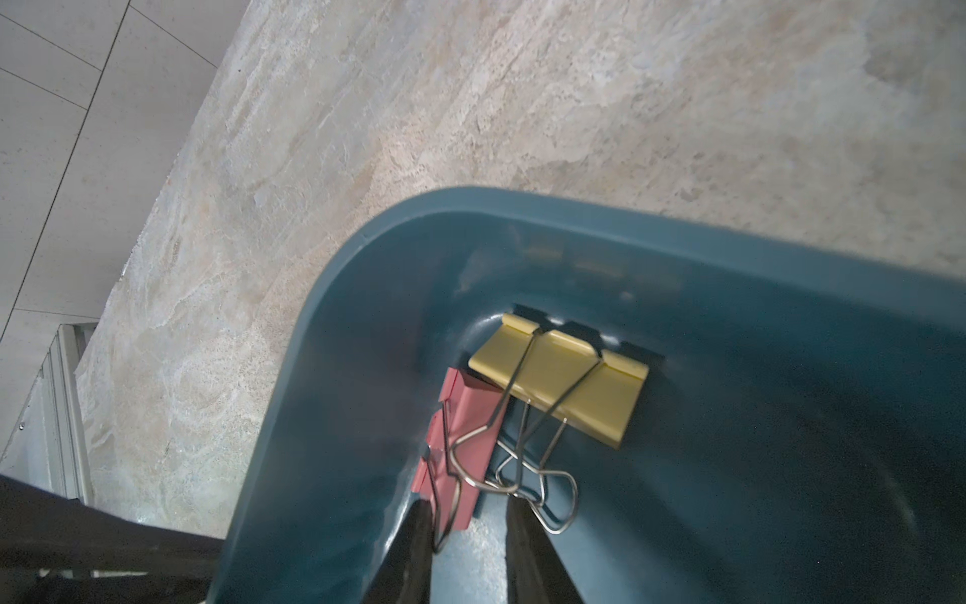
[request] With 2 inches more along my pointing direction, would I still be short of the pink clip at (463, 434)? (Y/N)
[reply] N
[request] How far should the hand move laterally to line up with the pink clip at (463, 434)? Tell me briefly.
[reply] 0.1 inches to the left, more or less.
